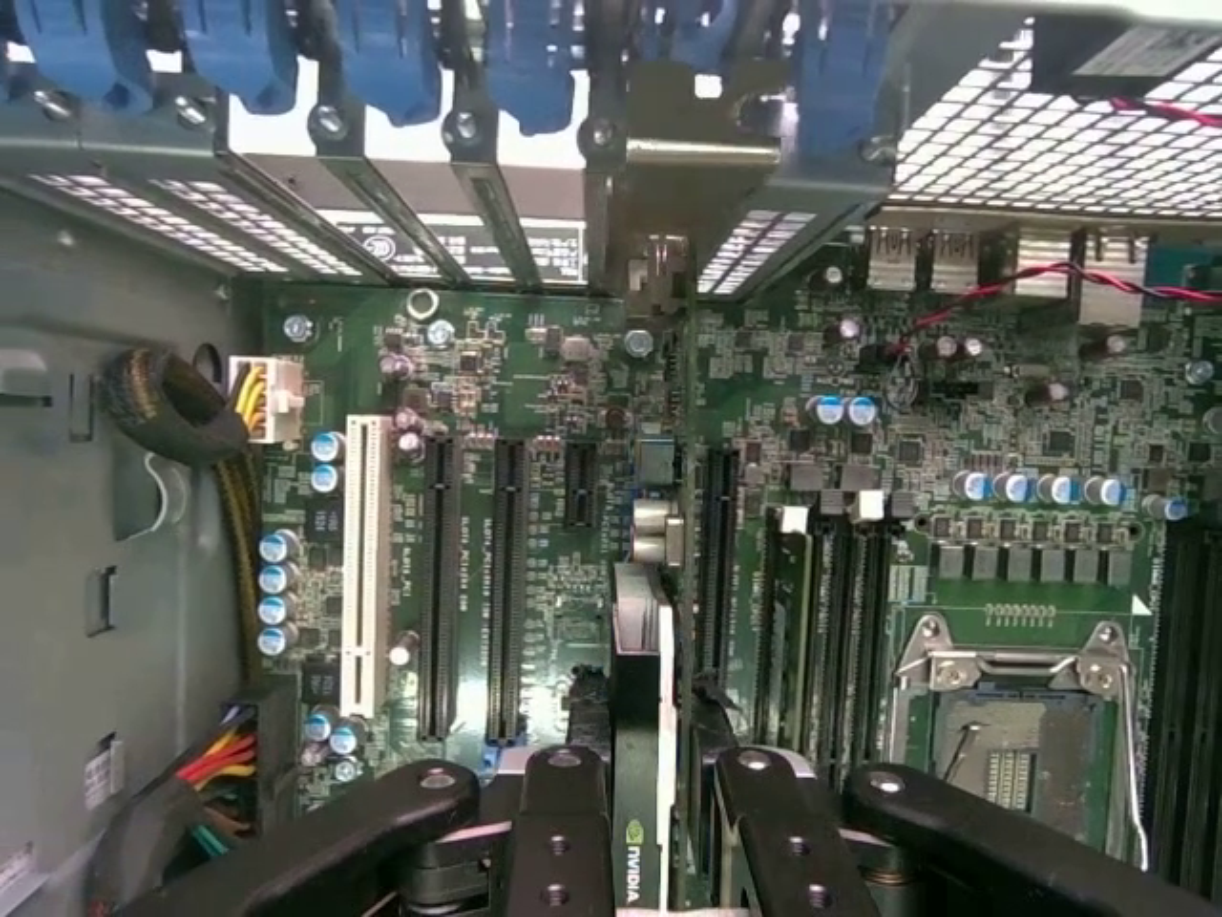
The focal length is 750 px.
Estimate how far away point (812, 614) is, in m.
0.225
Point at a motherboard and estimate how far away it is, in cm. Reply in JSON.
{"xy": [902, 530], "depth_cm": 21.3}
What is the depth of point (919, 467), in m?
0.226
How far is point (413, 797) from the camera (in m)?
0.092
